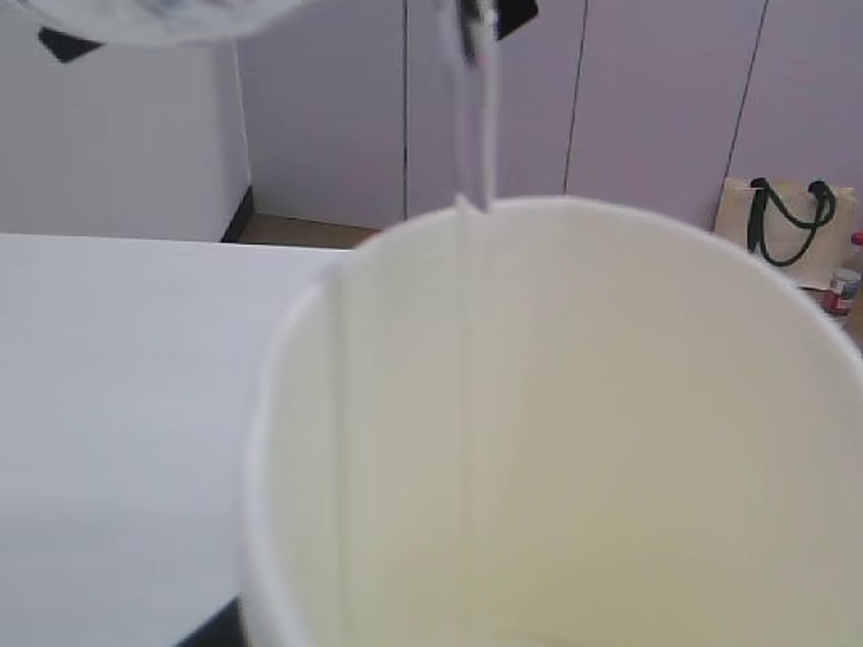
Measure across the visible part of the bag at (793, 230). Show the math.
True size ≈ 36.0 cm
Edge pixels: (718, 215), (848, 241)
Size in pixels = sqrt((848 - 718)^2 + (241 - 215)^2) = 133 px
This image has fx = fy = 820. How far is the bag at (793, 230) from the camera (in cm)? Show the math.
Depth = focal length * true size / size in pixels = 820 * 36.0 / 133 = 222.0 cm
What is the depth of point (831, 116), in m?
2.05
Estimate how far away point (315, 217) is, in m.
2.09
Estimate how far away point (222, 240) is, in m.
1.83
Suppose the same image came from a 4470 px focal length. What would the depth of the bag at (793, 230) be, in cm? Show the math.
Depth = focal length * true size / size in pixels = 4470 * 36.0 / 133 = 1209.9 cm
